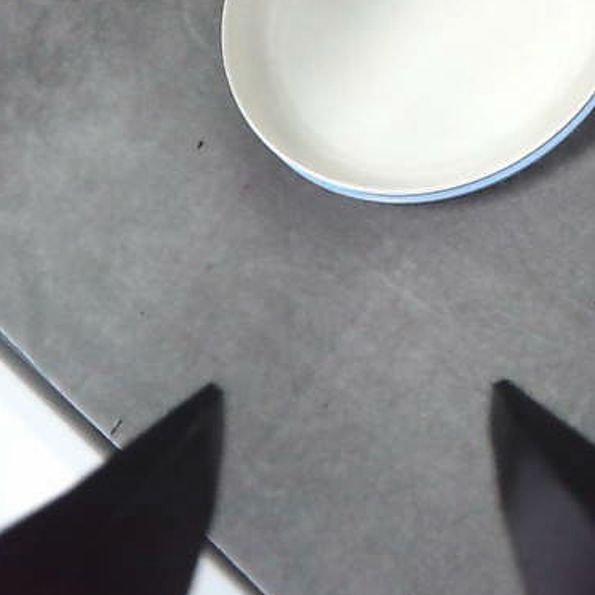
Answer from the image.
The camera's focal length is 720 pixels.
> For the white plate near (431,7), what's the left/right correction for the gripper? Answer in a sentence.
The side-to-side move that centers the gripper on the white plate near (431,7) is 4.0 cm to the right.
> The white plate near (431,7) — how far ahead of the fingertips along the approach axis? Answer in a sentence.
The white plate near (431,7) lies ahead of the gripper tips, along the gripper axis, by 28.9 cm.
